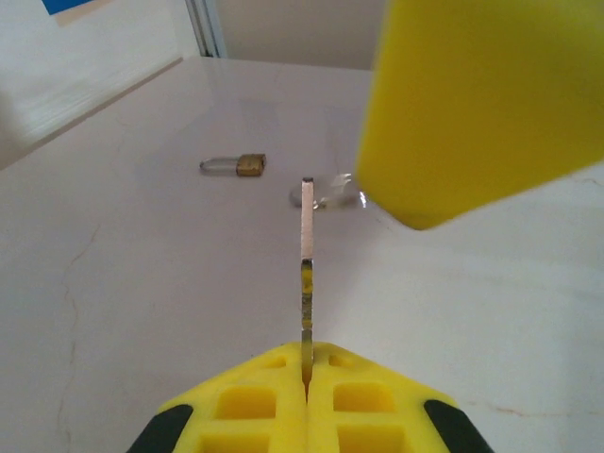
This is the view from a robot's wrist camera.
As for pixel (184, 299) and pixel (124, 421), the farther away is pixel (184, 299).
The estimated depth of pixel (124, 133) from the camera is 499 mm.
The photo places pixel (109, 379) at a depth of 246 mm.
